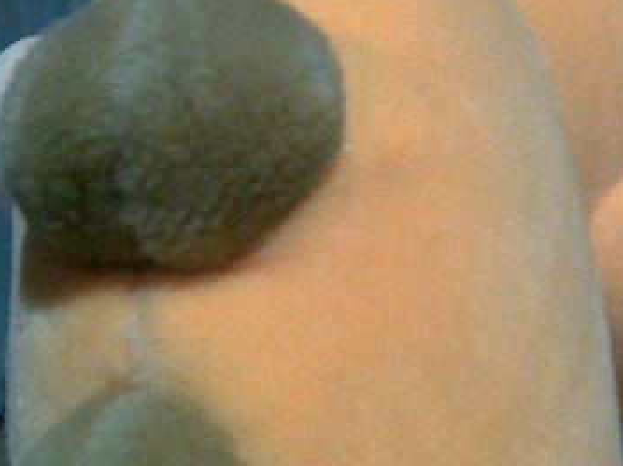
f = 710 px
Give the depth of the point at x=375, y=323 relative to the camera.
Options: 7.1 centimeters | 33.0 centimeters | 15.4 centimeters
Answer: 7.1 centimeters
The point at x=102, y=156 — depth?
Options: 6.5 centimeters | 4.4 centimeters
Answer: 6.5 centimeters
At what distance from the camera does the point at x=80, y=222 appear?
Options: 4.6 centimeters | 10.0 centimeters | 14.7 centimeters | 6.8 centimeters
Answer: 6.8 centimeters
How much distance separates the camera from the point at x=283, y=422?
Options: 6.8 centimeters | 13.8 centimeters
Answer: 6.8 centimeters
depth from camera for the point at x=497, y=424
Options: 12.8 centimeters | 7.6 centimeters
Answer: 7.6 centimeters
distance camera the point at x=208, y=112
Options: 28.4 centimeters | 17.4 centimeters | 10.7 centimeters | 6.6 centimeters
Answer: 6.6 centimeters
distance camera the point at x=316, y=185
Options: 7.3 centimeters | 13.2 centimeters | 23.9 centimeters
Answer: 7.3 centimeters
